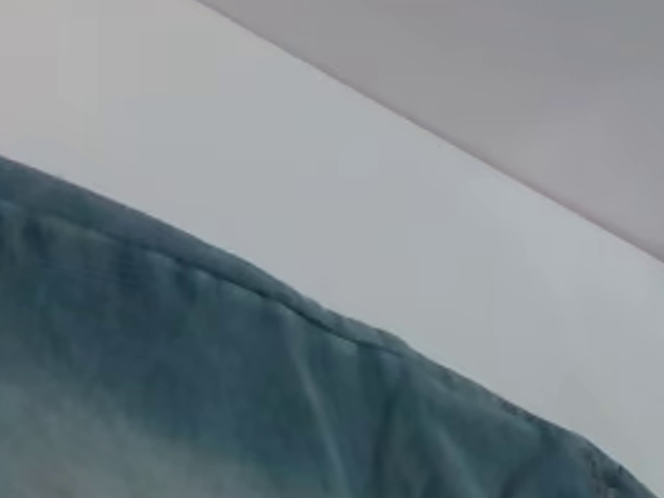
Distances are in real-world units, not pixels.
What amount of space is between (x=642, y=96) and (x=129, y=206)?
0.350 metres

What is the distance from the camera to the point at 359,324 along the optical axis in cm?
44.4

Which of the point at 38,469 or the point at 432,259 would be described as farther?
the point at 432,259

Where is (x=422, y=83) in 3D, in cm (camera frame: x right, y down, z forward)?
(3.6, -6.5, 61.5)

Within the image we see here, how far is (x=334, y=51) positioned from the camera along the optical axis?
1.888 feet

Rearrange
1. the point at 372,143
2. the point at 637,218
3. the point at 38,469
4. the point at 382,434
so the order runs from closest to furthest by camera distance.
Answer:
the point at 38,469, the point at 382,434, the point at 372,143, the point at 637,218

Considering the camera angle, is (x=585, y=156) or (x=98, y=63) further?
(x=585, y=156)

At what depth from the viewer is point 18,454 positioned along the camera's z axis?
29.6cm

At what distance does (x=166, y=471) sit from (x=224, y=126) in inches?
6.79

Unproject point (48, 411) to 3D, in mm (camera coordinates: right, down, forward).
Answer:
(-59, 34, 312)

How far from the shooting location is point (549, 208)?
732 millimetres

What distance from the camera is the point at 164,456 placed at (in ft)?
1.099

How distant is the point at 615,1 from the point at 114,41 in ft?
0.791

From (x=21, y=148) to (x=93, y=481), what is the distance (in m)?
0.099

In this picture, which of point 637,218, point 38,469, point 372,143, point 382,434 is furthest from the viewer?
point 637,218

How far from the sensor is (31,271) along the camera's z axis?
1.107 ft

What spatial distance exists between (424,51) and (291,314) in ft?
0.678

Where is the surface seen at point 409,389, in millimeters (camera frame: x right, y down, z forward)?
(23, 41, 443)

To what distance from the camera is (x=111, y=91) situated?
0.431 m

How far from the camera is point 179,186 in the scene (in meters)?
0.431

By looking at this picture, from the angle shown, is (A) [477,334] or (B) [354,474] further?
(A) [477,334]

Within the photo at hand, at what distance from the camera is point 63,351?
32.9 centimetres

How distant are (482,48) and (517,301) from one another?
100 mm
